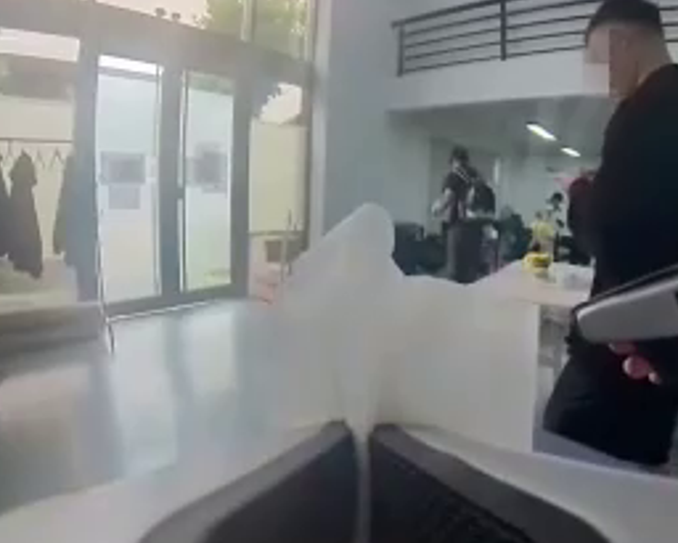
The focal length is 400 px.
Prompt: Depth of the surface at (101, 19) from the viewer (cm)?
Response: 282cm.

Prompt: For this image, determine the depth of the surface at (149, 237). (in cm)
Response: 367cm.

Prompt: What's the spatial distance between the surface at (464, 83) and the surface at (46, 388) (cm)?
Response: 534cm.

